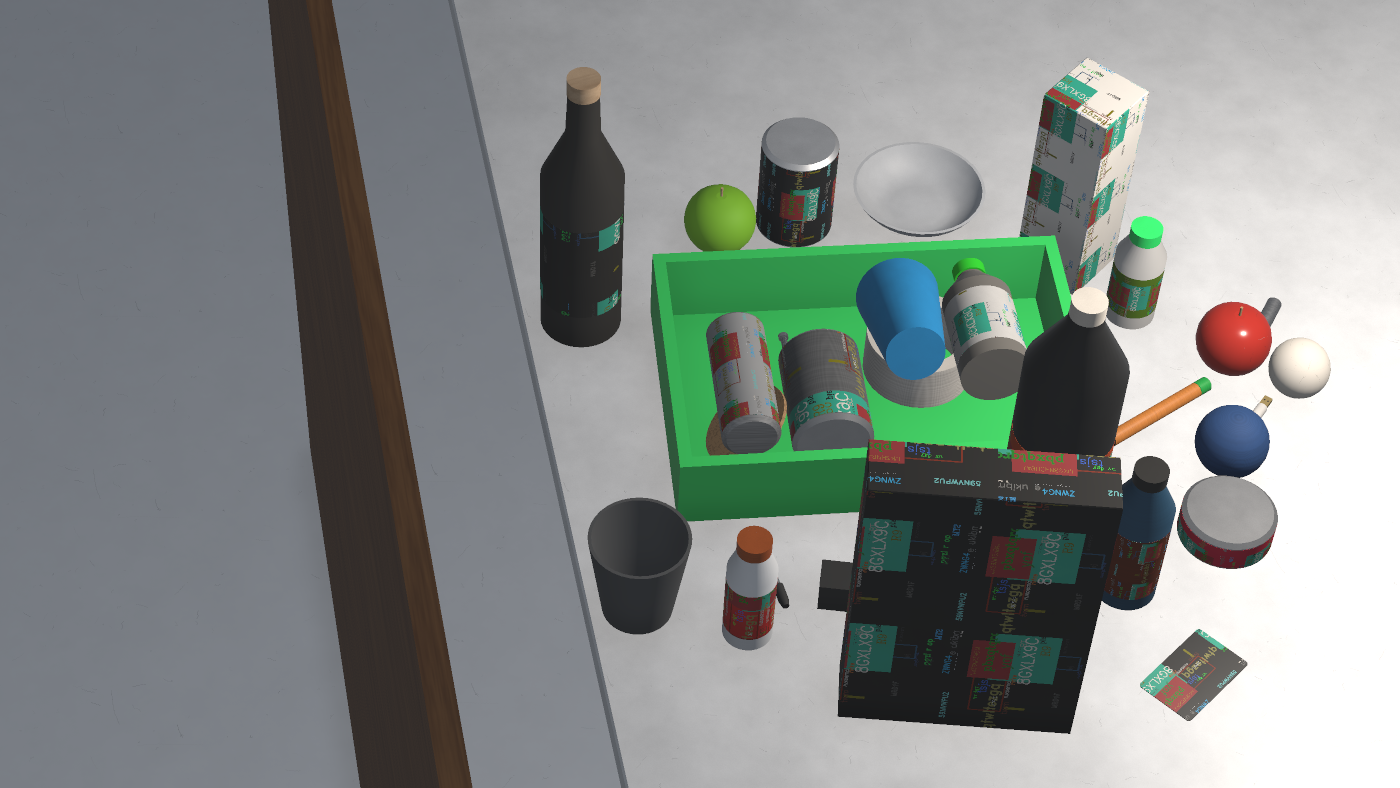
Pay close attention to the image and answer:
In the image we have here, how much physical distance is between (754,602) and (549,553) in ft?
4.288

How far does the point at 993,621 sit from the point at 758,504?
0.311 metres

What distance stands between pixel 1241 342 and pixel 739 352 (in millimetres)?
471

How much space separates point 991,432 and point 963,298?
13.0 centimetres

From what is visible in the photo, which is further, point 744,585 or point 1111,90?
point 1111,90

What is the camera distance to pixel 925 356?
251.5 cm

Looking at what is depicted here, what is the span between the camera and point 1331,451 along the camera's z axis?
261.4cm

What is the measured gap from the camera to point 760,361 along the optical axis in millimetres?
2538

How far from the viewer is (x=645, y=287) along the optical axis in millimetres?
2719

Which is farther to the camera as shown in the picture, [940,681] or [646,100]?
[646,100]

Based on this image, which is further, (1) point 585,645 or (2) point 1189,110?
(1) point 585,645

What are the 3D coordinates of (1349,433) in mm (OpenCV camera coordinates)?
(599, 36, 2630)

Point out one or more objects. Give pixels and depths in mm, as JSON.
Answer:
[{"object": "can", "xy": [825, 391], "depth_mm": 2536}, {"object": "box", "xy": [976, 584], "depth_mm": 2250}]

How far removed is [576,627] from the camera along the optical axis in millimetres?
3594

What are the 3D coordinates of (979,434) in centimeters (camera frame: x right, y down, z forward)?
(25.5, 3.7, 260.7)

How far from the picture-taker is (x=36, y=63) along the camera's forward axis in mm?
4254

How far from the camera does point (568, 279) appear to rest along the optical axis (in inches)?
102.28

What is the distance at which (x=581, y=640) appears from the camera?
3.580 meters
